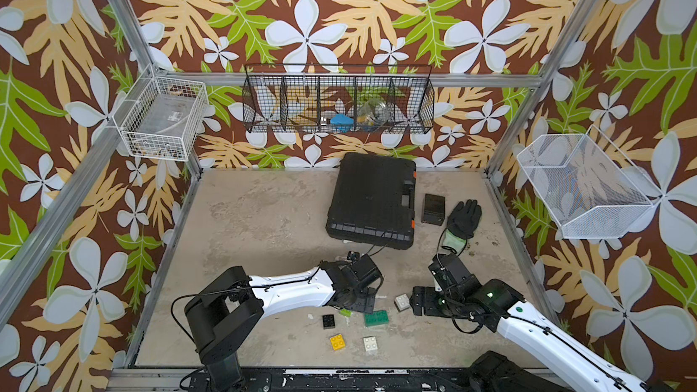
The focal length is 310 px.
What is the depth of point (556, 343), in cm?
47.6
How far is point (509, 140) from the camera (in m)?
1.12
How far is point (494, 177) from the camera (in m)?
1.26
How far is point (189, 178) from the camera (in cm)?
123.3
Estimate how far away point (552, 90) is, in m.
0.94
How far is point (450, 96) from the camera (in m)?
1.01
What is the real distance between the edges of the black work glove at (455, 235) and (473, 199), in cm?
16.8
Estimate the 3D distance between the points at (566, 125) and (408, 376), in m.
0.82
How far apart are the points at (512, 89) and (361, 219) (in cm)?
64.6
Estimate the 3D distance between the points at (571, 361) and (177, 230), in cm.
112.4
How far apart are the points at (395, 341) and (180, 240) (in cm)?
75.2
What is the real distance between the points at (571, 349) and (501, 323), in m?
0.10
